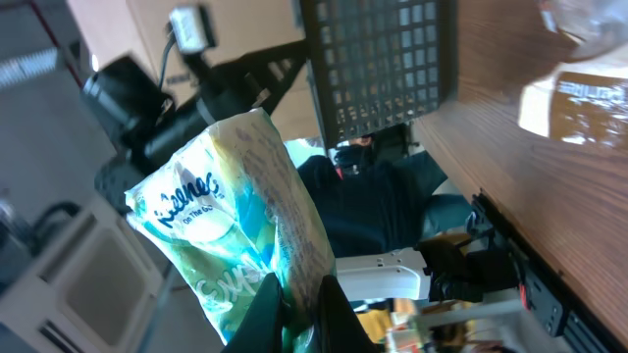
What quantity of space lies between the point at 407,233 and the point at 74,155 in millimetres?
1759

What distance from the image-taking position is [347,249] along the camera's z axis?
1410 millimetres

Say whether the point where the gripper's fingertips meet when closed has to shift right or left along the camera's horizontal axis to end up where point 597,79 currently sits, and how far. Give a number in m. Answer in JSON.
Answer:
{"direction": "right", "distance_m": 0.236}

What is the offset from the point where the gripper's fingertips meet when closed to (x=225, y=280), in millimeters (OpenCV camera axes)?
(-26, -3, 2)

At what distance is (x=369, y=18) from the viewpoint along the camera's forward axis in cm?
52.7

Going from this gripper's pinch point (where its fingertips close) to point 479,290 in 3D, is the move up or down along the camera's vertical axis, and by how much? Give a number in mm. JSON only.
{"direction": "down", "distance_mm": 134}

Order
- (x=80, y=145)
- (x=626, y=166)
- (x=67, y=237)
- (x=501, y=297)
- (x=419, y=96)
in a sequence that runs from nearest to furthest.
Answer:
(x=626, y=166)
(x=501, y=297)
(x=419, y=96)
(x=67, y=237)
(x=80, y=145)

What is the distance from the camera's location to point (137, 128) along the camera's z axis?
1.075 ft

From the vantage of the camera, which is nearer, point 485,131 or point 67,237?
point 485,131

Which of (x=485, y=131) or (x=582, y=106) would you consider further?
(x=485, y=131)

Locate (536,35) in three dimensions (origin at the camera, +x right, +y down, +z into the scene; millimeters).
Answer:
(274, -170, 384)

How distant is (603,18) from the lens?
0.272 meters

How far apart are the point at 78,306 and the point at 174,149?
1.414 metres

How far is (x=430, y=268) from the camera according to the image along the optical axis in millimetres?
458

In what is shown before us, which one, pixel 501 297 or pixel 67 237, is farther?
pixel 67 237

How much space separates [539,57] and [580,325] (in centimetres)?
32.8

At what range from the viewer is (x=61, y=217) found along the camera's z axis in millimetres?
1425

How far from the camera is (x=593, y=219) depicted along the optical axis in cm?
34.7

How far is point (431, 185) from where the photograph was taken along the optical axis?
5.002 ft

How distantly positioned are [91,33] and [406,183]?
4.210 feet

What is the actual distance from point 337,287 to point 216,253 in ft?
0.121

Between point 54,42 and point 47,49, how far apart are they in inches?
2.27

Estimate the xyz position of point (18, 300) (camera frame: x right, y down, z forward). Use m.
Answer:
(-1.039, 0.446, 1.120)

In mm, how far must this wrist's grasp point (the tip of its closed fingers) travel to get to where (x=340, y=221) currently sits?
1311

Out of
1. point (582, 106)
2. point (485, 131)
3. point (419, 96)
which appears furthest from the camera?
point (419, 96)

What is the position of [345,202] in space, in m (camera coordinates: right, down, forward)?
(0.154, 0.122, 1.414)

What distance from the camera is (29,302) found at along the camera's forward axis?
3.776 ft
